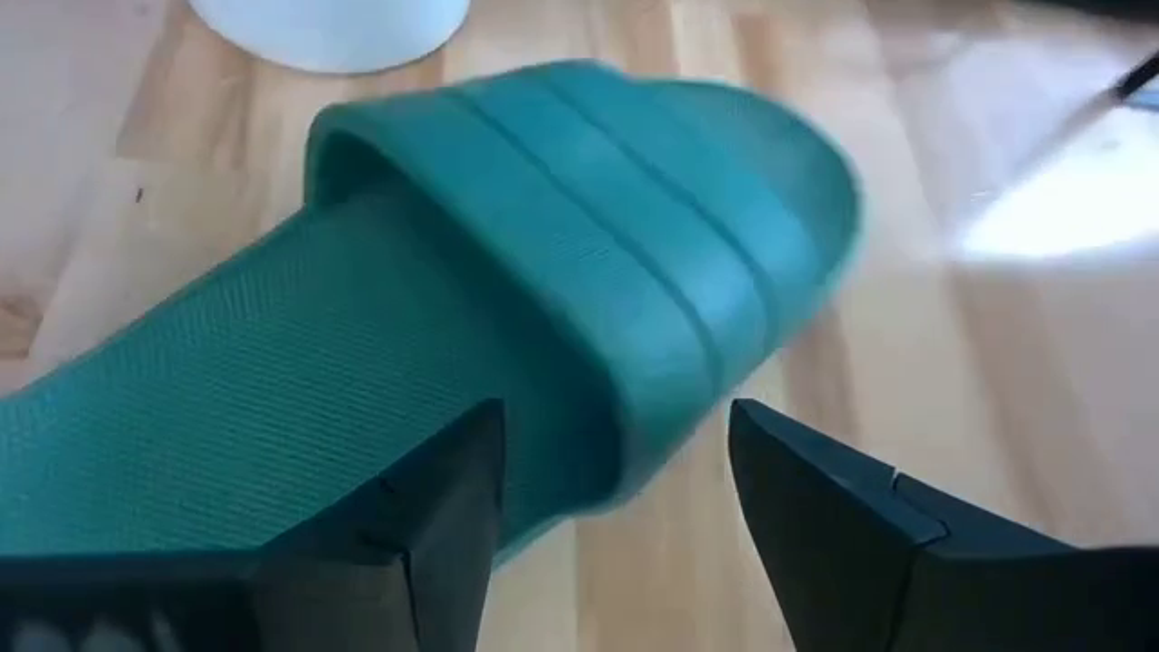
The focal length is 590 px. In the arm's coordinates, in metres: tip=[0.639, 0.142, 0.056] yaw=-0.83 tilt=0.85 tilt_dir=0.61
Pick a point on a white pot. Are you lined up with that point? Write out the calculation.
White pot: pixel (326, 28)
Spot straight below the gripper: (630, 431)
Error right in the picture ≈ -0.088 m
Error up in the picture ≈ 0.139 m
Picture right, in the arm's axes = (cos(yaw), sin(yaw)) = (cos(-0.83), sin(-0.83)) = (0.675, -0.738)
Picture up, in the arm's axes = (-sin(yaw), cos(yaw)) = (0.738, 0.675)
Move = error right × picture right + error up × picture up = -0.088 × (0.675, -0.738) + 0.139 × (0.738, 0.675) = (0.043, 0.159) m
Goal = tip + move = (0.639, 0.142) + (0.043, 0.159) = (0.682, 0.301) m
Distance to move = √(0.043² + 0.159²) = 0.165 m
Lined up (within 0.02 m)? 0.165 ≥ 0.02, so no
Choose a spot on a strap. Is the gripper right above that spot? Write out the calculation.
Strap: pixel (632, 236)
Spot straight below the gripper: (630, 431)
Error right in the picture ≈ 0.001 m
Error up in the picture ≈ 0.041 m
Picture right, in the arm's axes = (cos(yaw), sin(yaw)) = (cos(-0.83), sin(-0.83)) = (0.675, -0.738)
Picture up, in the arm's axes = (-sin(yaw), cos(yaw)) = (0.738, 0.675)
Move = error right × picture right + error up × picture up = 0.001 × (0.675, -0.738) + 0.041 × (0.738, 0.675) = (0.031, 0.027) m
Goal = tip + move = (0.639, 0.142) + (0.031, 0.027) = (0.670, 0.169) m
Distance to move = √(0.031² + 0.027²) = 0.041 m
Lined up (within 0.02 m)? 0.041 ≥ 0.02, so no
